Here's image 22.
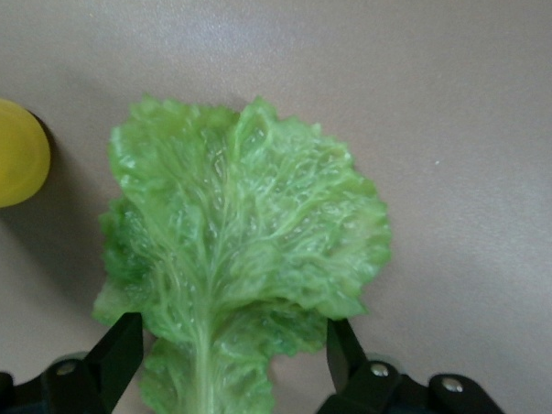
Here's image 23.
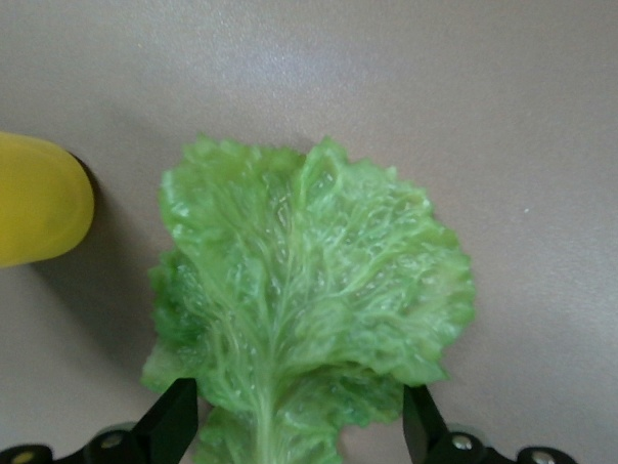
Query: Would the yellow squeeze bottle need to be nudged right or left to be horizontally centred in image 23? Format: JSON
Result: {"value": "right"}
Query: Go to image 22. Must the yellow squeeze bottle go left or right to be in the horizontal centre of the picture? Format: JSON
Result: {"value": "right"}
